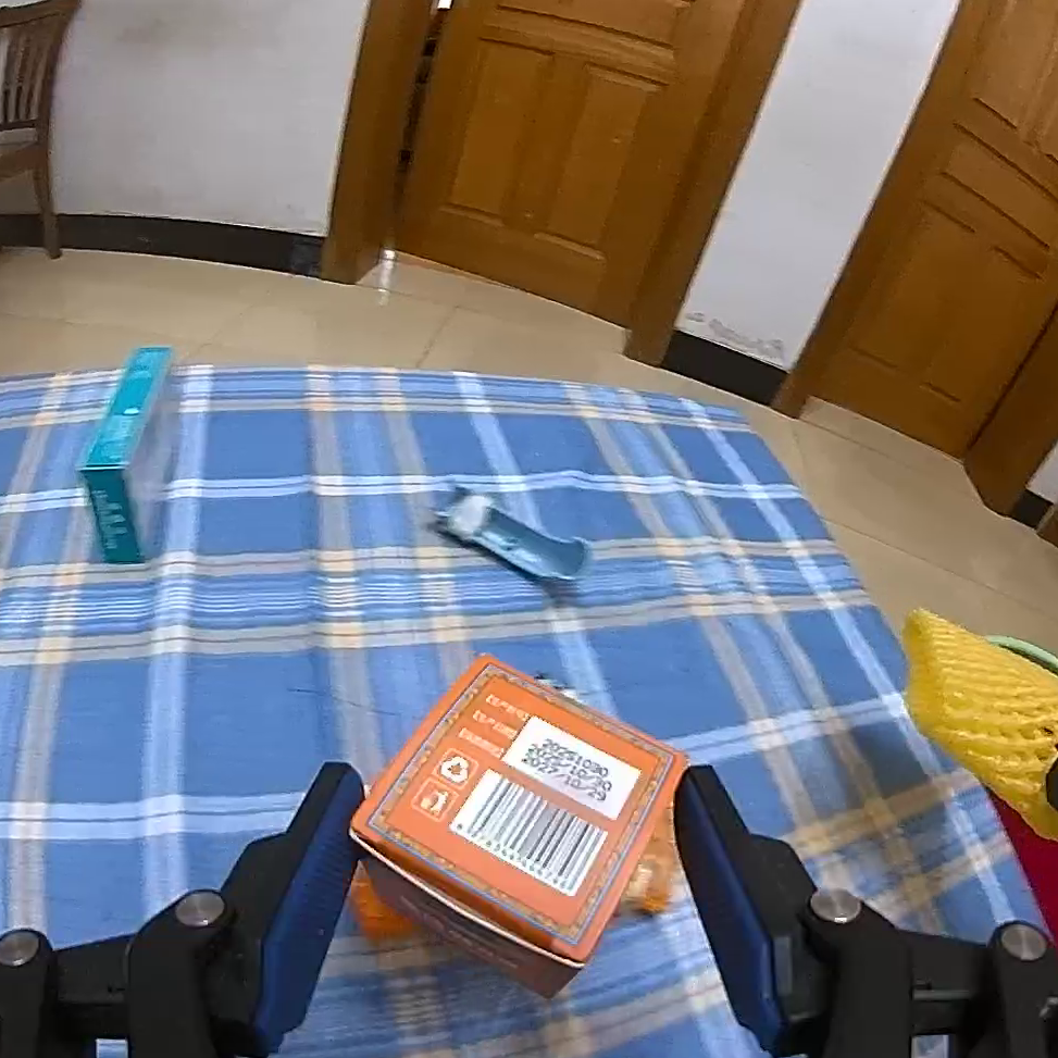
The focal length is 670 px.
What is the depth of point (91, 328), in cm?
130.9
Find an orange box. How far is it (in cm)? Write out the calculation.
Location: (507, 826)
Endpoints: (398, 753), (626, 882)
Size in the image = sqrt((626 - 398)**2 + (882 - 753)**2) = 262 px
Physical size ~ 4.2 cm
Distance from the camera = focal length * physical size / size in the image = 670 * 4.2 / 262 = 10.7 cm
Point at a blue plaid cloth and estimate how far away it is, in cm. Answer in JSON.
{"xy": [84, 743], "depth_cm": 18.1}
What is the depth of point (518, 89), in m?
1.466
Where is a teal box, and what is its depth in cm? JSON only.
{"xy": [132, 453], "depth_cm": 20.7}
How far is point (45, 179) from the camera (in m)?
1.311
